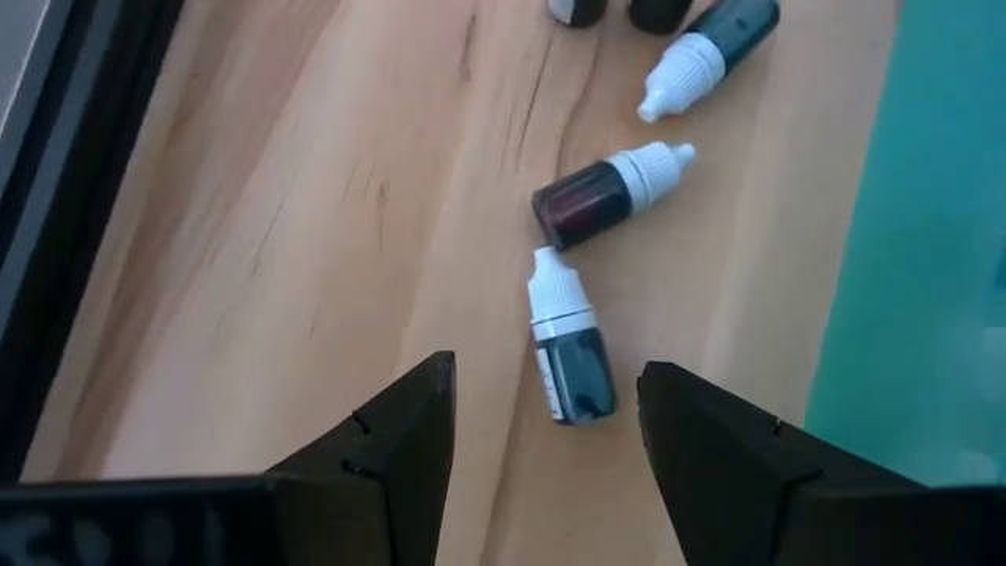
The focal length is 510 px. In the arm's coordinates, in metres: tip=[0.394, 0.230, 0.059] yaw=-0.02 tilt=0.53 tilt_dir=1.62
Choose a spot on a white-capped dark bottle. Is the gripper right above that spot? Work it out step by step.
White-capped dark bottle: at (569, 354)
Spot straight below the gripper: (550, 377)
Error right in the picture ≈ 0.006 m
Error up in the picture ≈ 0.005 m
Picture right, in the arm's axes = (cos(yaw), sin(yaw)) = (cos(-0.02), sin(-0.02)) = (1.000, -0.020)
Picture up, in the arm's axes = (-sin(yaw), cos(yaw)) = (0.020, 1.000)
Move = error right * picture right + error up * picture up = 0.006 * (1.000, -0.020) + 0.005 * (0.020, 1.000) = (0.006, 0.005) m
New position = tip + move = (0.394, 0.230) + (0.006, 0.005) = (0.400, 0.235) m
Length of the move = sqrt(0.006^2 + 0.005^2) = 0.008 m
Lined up (within 0.02 m)? 0.008 < 0.02, so yes
